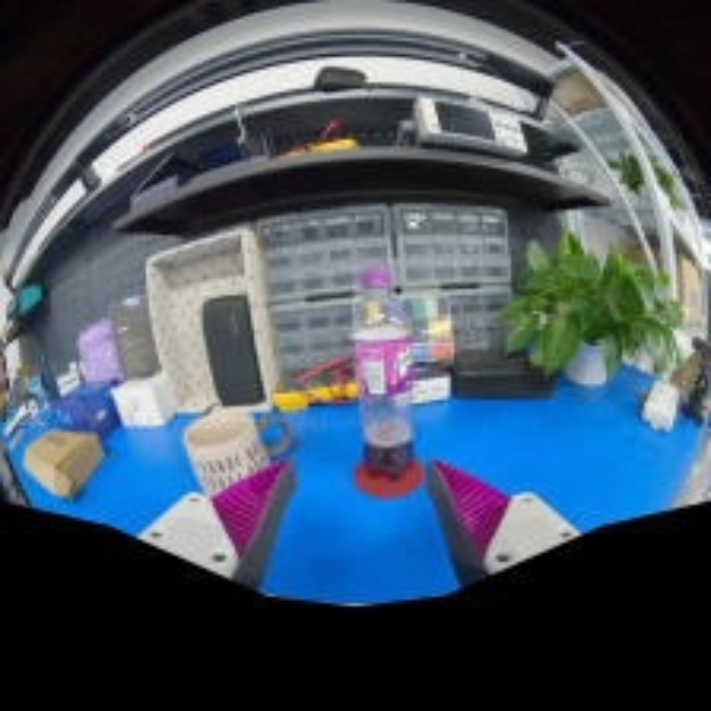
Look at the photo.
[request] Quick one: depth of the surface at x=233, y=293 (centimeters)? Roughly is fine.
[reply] 53 cm
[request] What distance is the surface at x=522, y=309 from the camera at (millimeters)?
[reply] 467 mm
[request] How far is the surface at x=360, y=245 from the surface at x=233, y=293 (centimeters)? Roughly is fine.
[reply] 28 cm
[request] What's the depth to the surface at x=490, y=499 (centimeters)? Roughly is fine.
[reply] 10 cm
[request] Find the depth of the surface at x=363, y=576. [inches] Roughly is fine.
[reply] 7 in
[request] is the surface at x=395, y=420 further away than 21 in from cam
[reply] nope
